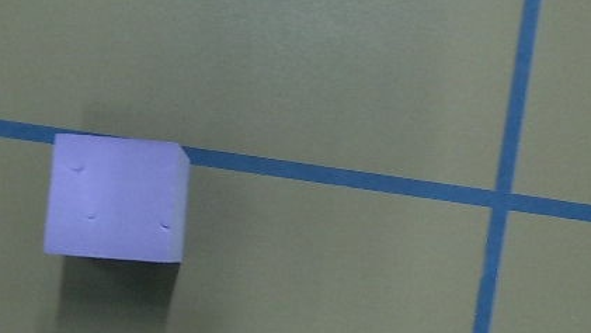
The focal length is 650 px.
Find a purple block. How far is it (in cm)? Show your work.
Pixel: (117, 188)
Endpoints: (112, 257), (123, 140)
Size in the image = √((123 - 112)² + (257 - 140)²) = 118 px
Actual size ≈ 5.8 cm
Depth = focal length × actual size / size in the image = 650 × 5.8 / 118 = 31.9 cm
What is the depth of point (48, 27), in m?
0.38
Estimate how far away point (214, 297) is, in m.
0.38
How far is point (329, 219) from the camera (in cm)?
38.1
